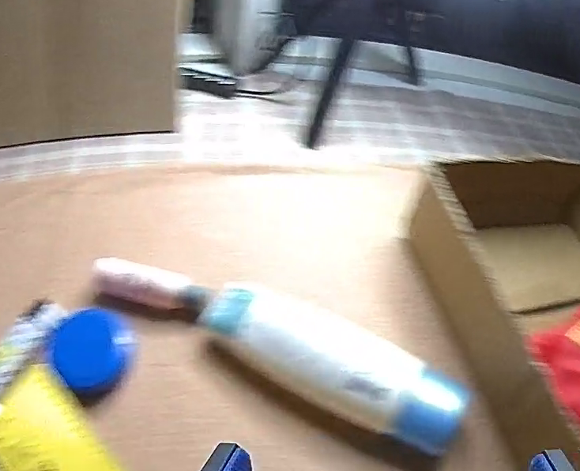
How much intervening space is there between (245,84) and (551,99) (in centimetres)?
38.5

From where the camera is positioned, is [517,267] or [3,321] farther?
[517,267]

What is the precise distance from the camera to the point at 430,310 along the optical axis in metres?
0.288

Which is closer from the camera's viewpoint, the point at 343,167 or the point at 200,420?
the point at 200,420

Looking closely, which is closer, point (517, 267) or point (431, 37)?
point (517, 267)

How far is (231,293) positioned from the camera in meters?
0.261

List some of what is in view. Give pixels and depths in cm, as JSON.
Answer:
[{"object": "small pink tube", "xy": [136, 281], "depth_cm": 26.4}, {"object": "blue round lid", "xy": [92, 348], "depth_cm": 23.7}, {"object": "white bottle", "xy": [325, 368], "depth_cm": 22.7}, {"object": "box", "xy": [444, 226], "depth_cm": 27.0}, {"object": "yellow packet", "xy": [53, 463], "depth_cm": 18.1}]

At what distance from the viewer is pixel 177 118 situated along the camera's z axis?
15.54 inches

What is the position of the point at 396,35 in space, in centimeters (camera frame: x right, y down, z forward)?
(10.6, -22.4, 49.5)

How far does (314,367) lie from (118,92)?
0.275m

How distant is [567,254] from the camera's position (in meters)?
0.333

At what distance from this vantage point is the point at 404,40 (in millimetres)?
467

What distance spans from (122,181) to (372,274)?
0.194 meters

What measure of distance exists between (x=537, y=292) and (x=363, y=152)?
0.602 feet

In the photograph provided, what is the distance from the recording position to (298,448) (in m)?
0.222

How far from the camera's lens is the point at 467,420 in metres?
0.238

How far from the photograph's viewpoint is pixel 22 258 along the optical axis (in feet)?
0.950

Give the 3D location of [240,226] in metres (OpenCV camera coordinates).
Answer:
(-0.033, -0.006, 0.322)
